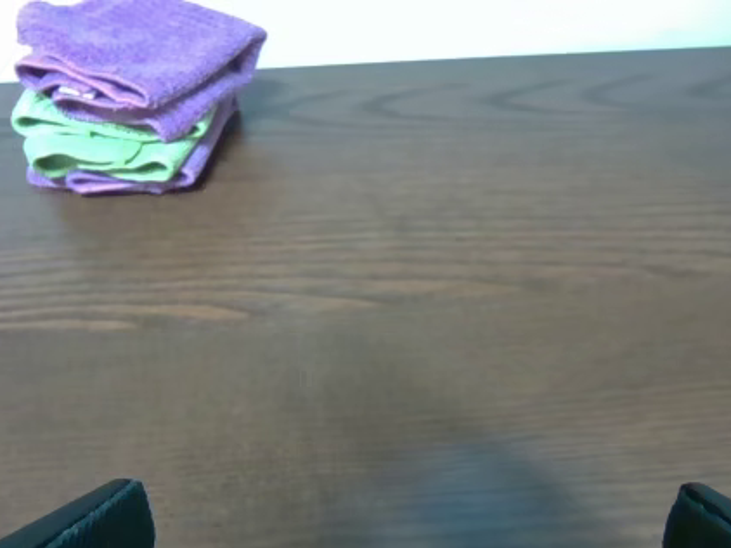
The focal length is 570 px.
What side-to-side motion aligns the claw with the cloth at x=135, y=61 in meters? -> I need to move sideways to line up with the cloth at x=135, y=61, and the move is 0.180 meters to the left.
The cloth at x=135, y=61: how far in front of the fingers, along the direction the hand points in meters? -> Along where the gripper points, the separation between its tips and the cloth at x=135, y=61 is 0.339 meters.
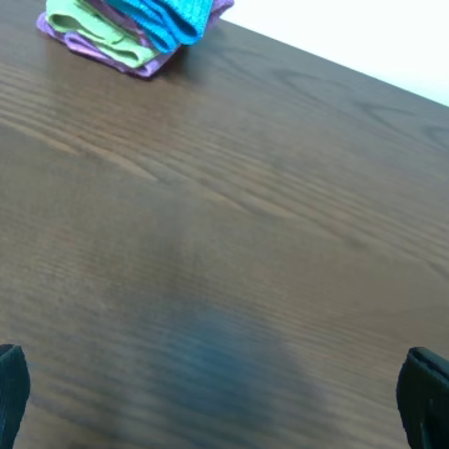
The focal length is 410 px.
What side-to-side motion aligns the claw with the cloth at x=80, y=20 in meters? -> I need to move sideways to line up with the cloth at x=80, y=20, and the move is 0.116 meters to the left.
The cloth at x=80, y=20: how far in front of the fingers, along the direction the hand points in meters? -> Along where the gripper points, the separation between its tips and the cloth at x=80, y=20 is 0.331 meters.
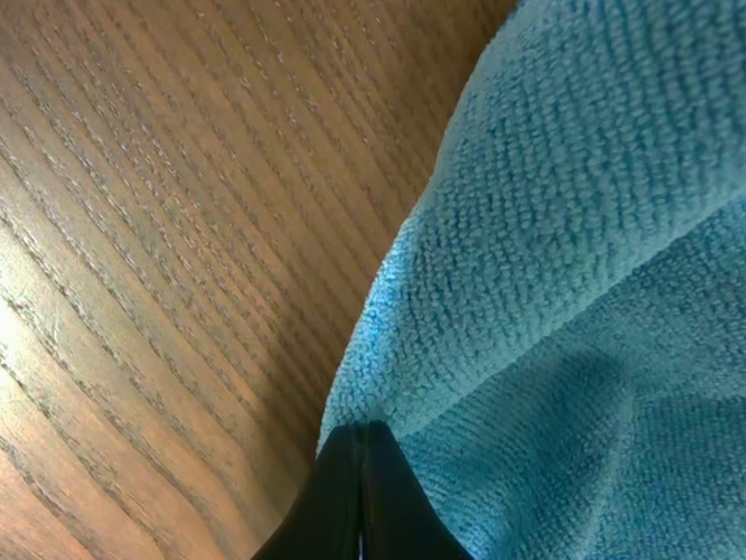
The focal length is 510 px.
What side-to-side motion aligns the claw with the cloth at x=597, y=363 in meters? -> I need to move sideways to line up with the cloth, and the move is 0.055 meters to the right.
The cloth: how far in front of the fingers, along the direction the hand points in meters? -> Along where the gripper points, the separation between its tips and the cloth is 0.024 meters.
